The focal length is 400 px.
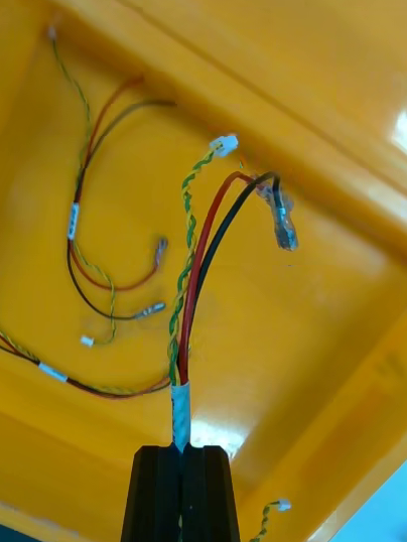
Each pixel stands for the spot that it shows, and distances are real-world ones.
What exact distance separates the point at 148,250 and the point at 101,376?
0.10 m

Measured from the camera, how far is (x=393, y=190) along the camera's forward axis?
7.86 inches

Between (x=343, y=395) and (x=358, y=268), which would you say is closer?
(x=358, y=268)

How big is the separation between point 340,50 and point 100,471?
1.125 feet

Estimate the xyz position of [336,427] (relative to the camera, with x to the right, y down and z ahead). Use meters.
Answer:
(0.098, 0.115, 0.297)

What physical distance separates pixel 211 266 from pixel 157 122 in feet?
0.33

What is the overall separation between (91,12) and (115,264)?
149 millimetres

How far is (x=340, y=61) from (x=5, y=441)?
34.4cm

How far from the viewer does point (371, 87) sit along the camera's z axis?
24.3cm

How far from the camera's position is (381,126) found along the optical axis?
0.25m

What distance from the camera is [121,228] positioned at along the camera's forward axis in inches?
10.26

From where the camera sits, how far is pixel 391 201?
0.660ft

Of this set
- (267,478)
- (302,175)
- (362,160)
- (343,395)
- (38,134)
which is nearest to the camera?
(362,160)

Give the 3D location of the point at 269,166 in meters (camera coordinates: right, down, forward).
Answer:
(0.042, -0.066, 0.253)

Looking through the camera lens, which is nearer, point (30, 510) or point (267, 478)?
point (30, 510)

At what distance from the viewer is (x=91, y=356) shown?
289 millimetres

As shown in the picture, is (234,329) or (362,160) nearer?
(362,160)

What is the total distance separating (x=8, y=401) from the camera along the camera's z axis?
11.77 inches

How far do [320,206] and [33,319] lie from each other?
0.698 ft

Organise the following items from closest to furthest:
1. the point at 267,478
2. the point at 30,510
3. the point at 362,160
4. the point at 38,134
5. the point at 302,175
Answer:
the point at 362,160 < the point at 302,175 < the point at 38,134 < the point at 30,510 < the point at 267,478

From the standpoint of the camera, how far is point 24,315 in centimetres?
27.6

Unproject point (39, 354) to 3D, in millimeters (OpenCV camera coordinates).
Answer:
(-120, 61, 286)

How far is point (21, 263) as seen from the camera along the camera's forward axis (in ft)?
0.86
